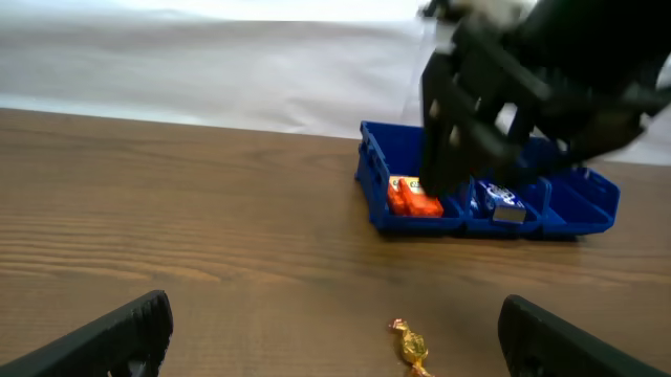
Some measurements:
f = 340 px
**Question:** Estimate the sideways and vertical offset of the gold candy seen at (x=413, y=346) from the gripper's line of sight.
**Answer:** Right: 6.0 cm, down: 15.5 cm.

**Question:** How far does the hand need to go straight ahead to be even with the gold candy seen at (x=413, y=346)?
**Answer:** 11.6 cm.

